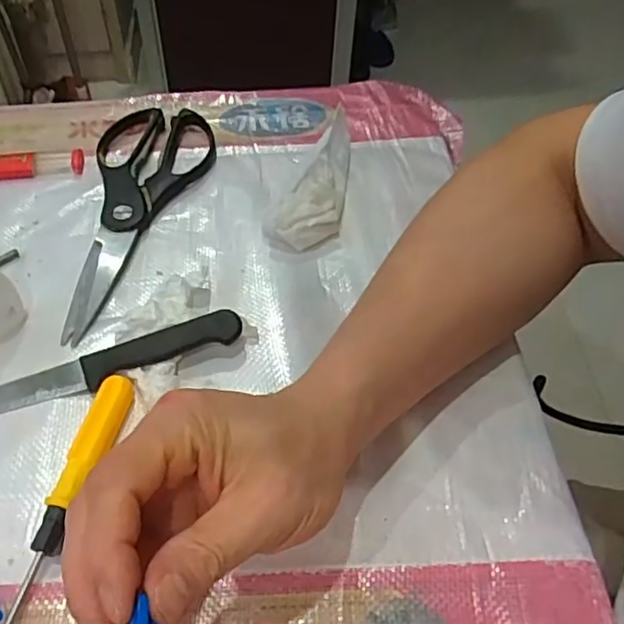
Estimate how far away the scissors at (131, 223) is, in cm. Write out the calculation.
Opposite edges: (213, 133), (61, 336)
True span across the line of sight ≈ 17.7 cm
Span in pixels = √((213 − 61)² + (336 − 133)²) = 254 px
Focal length ≈ 620 px
Distance from the camera = focal length × true span ÷ span in pixels = 620 × 17.7 ÷ 254 = 43.2 cm
